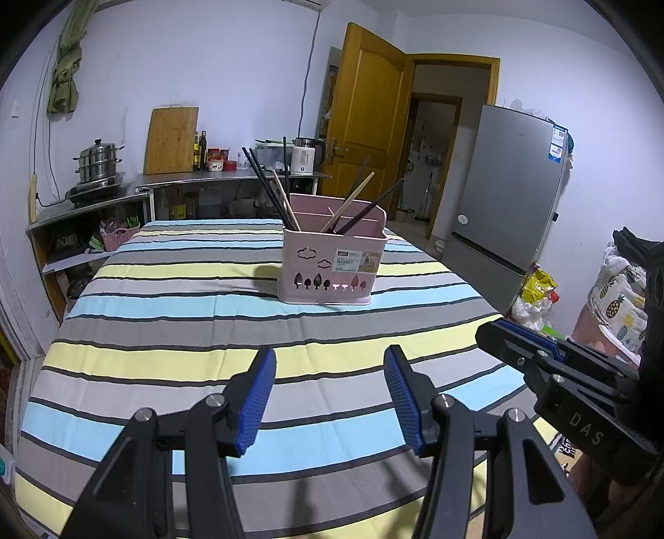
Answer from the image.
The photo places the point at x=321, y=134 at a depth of 181 centimeters.
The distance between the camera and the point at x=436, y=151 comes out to 349 centimeters.
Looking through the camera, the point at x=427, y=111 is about 288 centimeters away.
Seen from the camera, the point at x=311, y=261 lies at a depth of 34 centimeters.
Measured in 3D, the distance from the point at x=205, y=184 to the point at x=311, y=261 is 144 centimeters.
